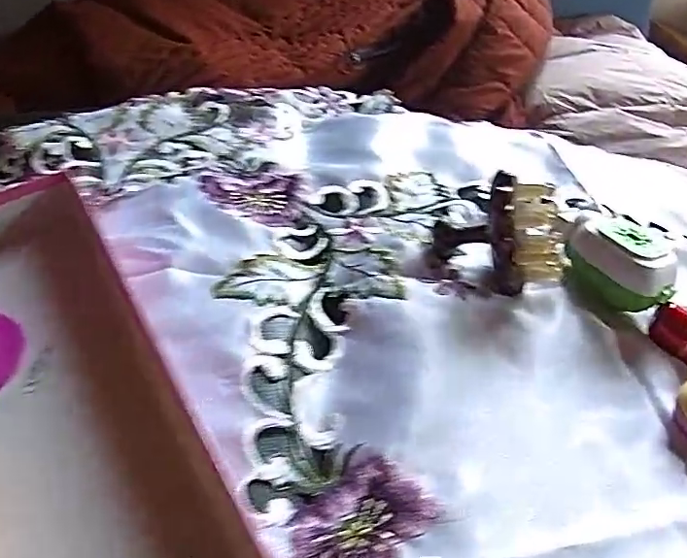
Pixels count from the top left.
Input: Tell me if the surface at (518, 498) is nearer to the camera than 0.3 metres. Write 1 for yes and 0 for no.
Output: 1
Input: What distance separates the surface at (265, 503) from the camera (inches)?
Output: 7.7 inches
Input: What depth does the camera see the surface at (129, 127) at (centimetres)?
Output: 37.8 centimetres
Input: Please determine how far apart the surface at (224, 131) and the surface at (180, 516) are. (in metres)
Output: 0.278 metres
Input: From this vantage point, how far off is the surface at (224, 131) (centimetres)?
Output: 39.4 centimetres
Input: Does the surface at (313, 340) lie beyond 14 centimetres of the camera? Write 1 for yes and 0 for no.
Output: 1
